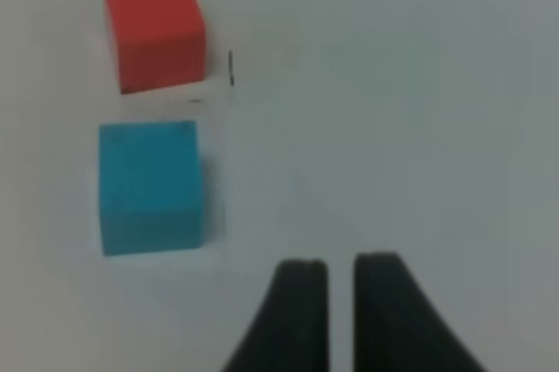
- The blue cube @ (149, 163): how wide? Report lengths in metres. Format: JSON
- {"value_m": 0.040}
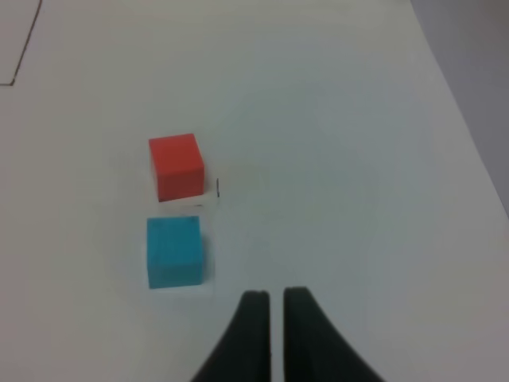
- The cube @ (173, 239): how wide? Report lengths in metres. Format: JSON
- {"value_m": 0.040}
